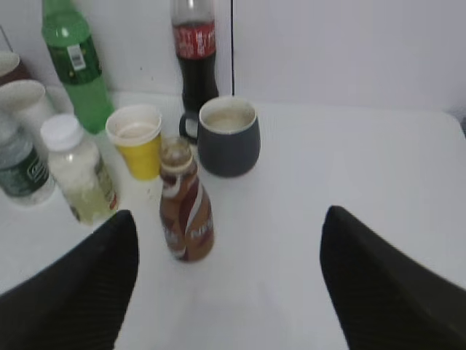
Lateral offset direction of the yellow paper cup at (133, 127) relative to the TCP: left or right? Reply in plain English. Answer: From what I can see, left.
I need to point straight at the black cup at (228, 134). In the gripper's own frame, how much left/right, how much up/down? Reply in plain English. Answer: To center the black cup at (228, 134) on the tool axis, the gripper moves 3 millimeters to the right and 78 millimeters down.
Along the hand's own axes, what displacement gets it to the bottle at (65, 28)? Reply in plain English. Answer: The bottle at (65, 28) is 203 millimeters to the left, 37 millimeters up and 395 millimeters forward.
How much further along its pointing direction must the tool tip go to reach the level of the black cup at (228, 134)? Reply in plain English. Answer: 314 millimeters along the approach axis.
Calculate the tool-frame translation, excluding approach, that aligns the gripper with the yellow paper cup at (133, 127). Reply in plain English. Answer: The sideways and vertical offset from the gripper's axis to the yellow paper cup at (133, 127) is 125 millimeters to the left and 85 millimeters down.
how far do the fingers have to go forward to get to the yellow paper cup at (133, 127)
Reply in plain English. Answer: Roughly 362 millimeters.
